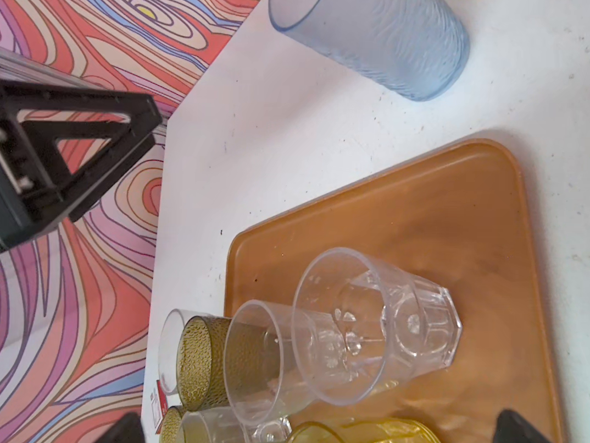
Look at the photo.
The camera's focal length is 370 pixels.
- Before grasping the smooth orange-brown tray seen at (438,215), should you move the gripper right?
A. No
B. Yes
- B
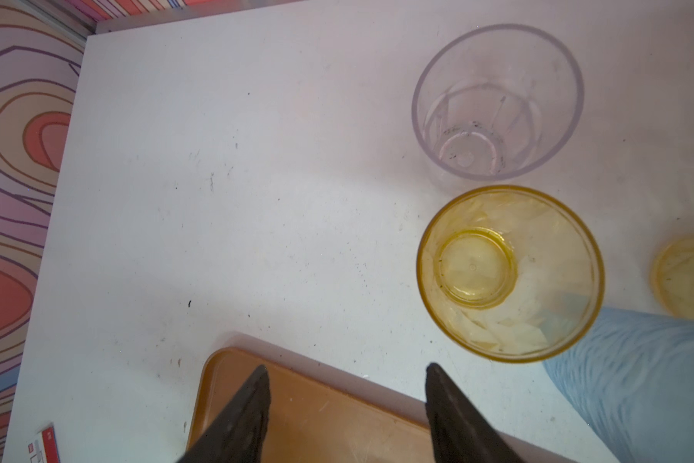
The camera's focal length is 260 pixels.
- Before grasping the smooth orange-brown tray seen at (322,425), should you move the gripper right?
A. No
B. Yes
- A
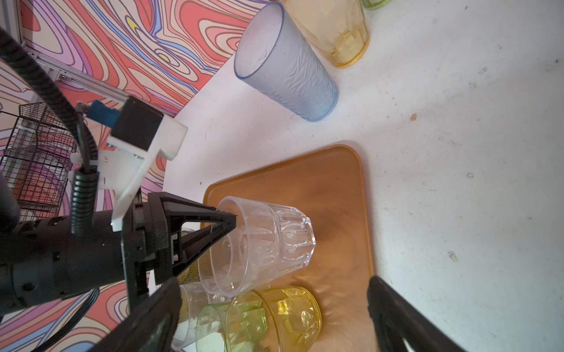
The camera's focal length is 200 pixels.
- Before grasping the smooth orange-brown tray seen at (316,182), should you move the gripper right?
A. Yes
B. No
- A
